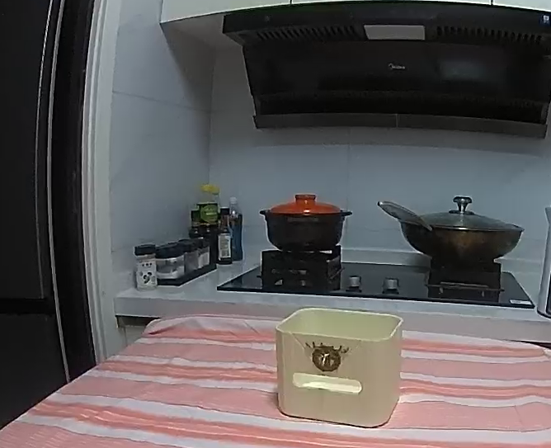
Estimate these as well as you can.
Give me the range from the camera to the point at column 374, row 216. about 1.59 m
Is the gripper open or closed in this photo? The gripper can't be seen in this photo, so there's no way to tell.
I'm trying to figure out if the point at column 412, row 177 or the point at column 530, row 341 is closer to the camera. Which? the point at column 530, row 341
Taking the cream holder box near column 338, row 376 as the reference, how far behind it is the point at column 484, row 77 in depth? about 0.66 m
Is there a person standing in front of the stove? No, nobody is standing in front of the stove.
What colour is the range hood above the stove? The range hood is black.
